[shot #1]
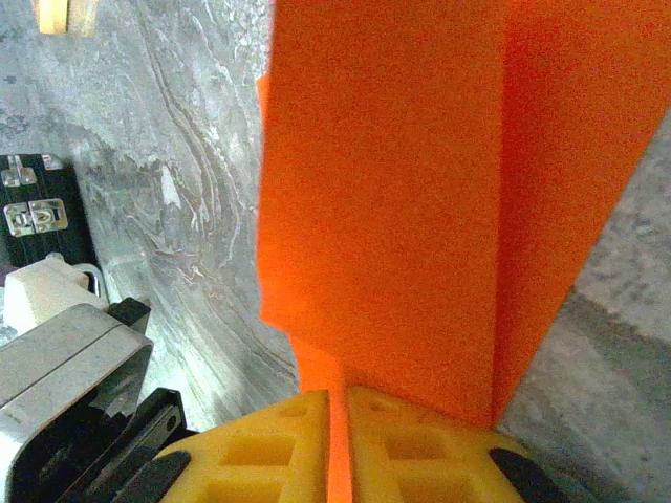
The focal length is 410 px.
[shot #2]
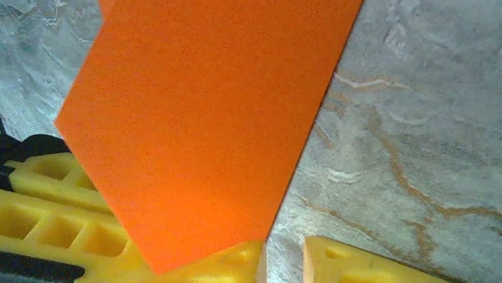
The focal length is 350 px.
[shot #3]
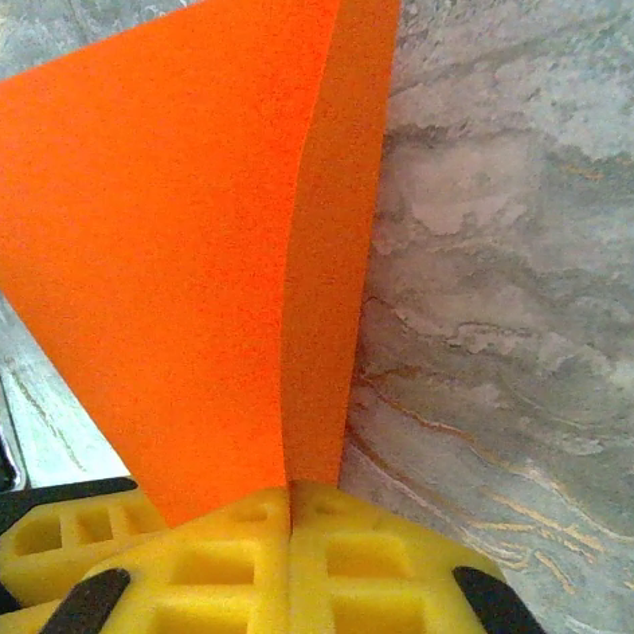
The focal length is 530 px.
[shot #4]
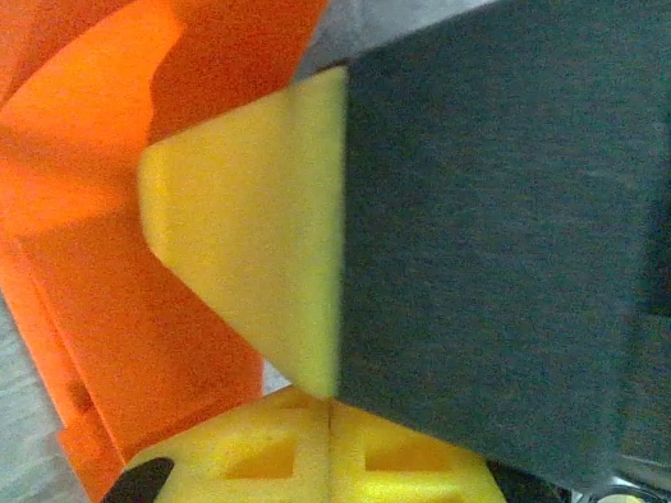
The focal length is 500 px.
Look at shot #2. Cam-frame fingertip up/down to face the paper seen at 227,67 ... Up.
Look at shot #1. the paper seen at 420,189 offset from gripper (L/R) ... 1.3 cm to the right.
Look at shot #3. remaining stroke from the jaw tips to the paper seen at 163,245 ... 3.6 cm.
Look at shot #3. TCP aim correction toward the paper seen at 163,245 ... 2.6 cm to the left, then 3.8 cm up.
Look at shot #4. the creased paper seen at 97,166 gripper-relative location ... 3.4 cm to the left, then 4.7 cm up, then 0.0 cm back.
